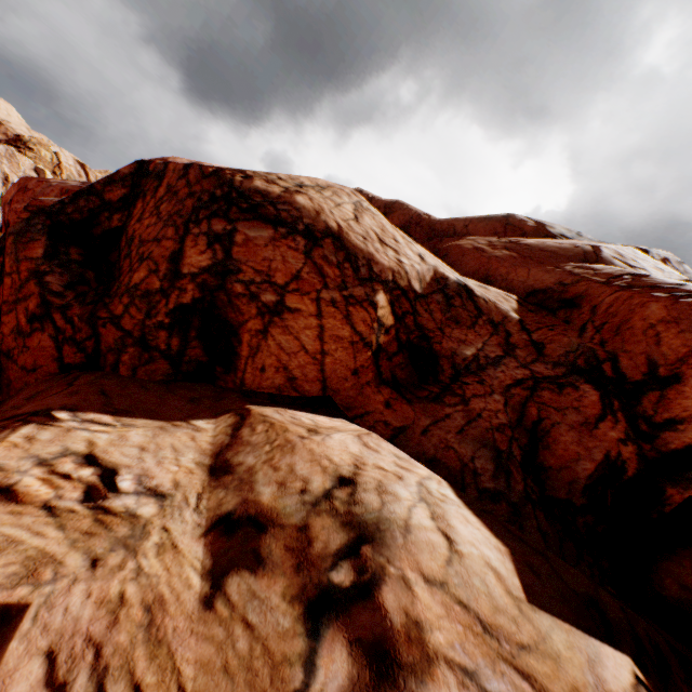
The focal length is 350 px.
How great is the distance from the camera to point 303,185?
33.2 ft

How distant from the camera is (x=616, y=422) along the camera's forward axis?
887cm

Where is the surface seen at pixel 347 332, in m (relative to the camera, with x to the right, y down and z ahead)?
(0.04, -0.33, 8.38)

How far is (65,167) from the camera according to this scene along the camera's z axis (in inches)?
2224

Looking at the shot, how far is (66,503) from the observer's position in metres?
4.18

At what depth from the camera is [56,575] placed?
134 inches

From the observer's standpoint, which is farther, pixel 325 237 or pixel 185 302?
pixel 325 237

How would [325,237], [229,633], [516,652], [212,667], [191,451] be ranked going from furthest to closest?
[325,237], [191,451], [516,652], [229,633], [212,667]

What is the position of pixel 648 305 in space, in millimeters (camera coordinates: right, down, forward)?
(7997, -1073, 9156)

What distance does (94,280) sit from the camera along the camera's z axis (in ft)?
31.0

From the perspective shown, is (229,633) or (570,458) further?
(570,458)

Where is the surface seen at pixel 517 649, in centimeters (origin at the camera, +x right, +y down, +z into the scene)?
(186, 329, 375)

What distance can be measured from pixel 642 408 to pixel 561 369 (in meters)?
1.98

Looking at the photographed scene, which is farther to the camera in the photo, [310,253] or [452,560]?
[310,253]

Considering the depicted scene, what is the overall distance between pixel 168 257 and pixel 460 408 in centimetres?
803

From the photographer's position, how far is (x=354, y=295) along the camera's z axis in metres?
8.52

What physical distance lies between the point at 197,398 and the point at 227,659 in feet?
16.3

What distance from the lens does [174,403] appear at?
22.8 ft

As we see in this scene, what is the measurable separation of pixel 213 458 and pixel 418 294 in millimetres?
6746

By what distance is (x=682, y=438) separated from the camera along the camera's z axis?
322 inches

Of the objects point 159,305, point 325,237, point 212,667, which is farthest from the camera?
point 325,237

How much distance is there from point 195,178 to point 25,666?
909 cm

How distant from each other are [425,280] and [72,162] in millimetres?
73553
